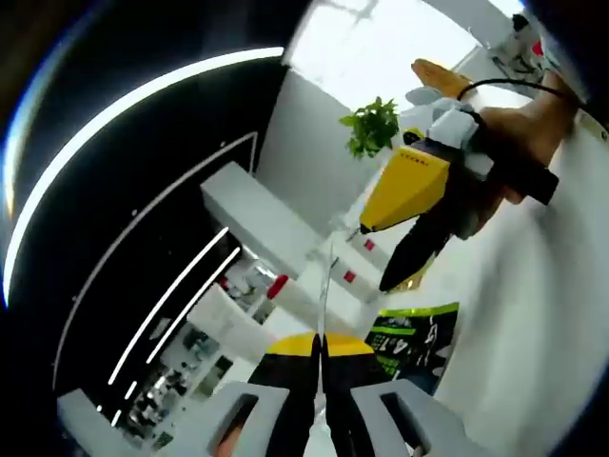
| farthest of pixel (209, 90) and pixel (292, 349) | pixel (209, 90) |
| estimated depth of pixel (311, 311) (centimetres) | 26 |
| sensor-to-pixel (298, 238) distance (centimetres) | 295 |
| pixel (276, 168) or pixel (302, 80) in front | pixel (302, 80) |
